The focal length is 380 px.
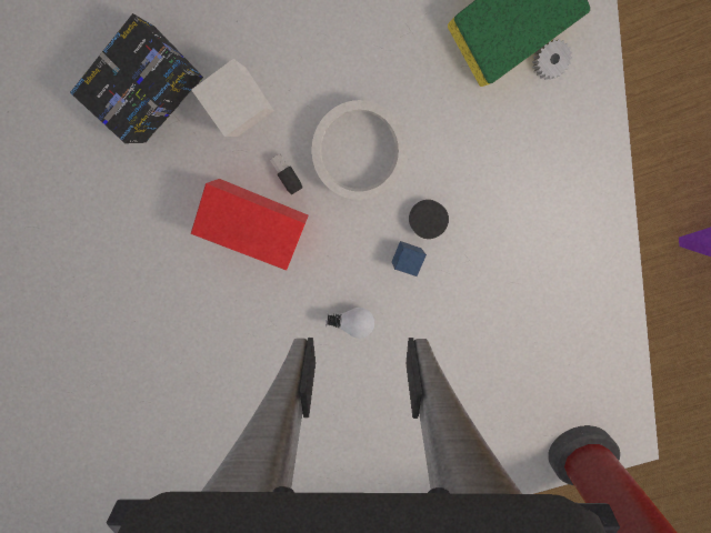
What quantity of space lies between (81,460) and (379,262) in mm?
479

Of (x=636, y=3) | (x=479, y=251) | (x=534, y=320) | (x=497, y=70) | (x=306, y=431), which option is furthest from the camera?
(x=636, y=3)

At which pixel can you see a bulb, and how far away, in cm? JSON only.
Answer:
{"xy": [353, 322], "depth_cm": 41.6}

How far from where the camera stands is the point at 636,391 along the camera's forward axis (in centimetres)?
50.0

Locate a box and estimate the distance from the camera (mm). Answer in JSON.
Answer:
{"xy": [136, 81], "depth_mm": 323}

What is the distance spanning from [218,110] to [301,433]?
40.2cm

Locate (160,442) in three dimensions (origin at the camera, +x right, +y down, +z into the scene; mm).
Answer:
(-258, 233, 500)

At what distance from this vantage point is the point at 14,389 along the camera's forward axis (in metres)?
0.47

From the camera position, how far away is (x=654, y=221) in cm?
126.4

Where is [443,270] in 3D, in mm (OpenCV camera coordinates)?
(101, 4, 434)

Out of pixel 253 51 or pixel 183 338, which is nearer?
pixel 253 51

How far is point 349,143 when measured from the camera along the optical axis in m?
0.39

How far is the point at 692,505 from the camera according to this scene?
1713 millimetres

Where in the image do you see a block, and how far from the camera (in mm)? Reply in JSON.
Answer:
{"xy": [248, 223], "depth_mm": 363}

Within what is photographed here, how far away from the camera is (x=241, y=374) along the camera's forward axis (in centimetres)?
47.0

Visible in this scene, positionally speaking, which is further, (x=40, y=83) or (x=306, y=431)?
(x=306, y=431)

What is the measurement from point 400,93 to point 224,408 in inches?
16.78

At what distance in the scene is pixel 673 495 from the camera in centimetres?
168.8

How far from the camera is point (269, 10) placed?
1.130 ft

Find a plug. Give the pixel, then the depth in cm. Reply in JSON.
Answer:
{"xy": [287, 174], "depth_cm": 37.9}

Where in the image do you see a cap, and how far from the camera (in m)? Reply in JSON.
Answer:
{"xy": [428, 219], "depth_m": 0.398}

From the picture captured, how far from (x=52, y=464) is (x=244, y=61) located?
56.8cm

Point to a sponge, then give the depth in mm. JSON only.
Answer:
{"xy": [509, 31], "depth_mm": 332}
